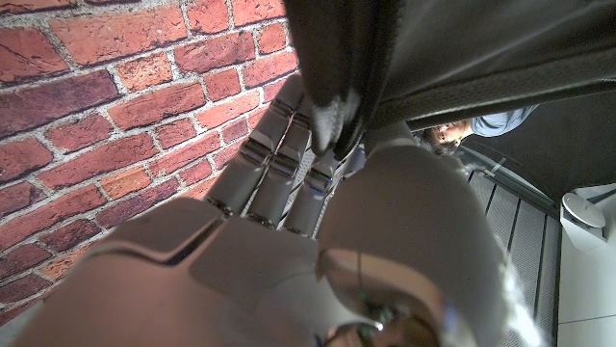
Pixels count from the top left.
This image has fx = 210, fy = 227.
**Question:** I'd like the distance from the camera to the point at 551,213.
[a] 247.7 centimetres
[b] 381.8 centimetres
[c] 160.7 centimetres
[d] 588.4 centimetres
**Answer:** [c] 160.7 centimetres

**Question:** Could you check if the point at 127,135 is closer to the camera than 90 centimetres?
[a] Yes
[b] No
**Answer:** [a] Yes

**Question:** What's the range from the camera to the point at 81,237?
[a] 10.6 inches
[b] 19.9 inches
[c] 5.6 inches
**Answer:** [b] 19.9 inches

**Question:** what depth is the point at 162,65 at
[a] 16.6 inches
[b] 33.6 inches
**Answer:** [a] 16.6 inches

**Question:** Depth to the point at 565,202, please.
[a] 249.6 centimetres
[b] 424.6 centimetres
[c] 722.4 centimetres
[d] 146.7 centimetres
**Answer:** [d] 146.7 centimetres

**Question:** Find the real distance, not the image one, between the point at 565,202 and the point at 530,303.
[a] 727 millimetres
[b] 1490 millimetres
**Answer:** [a] 727 millimetres

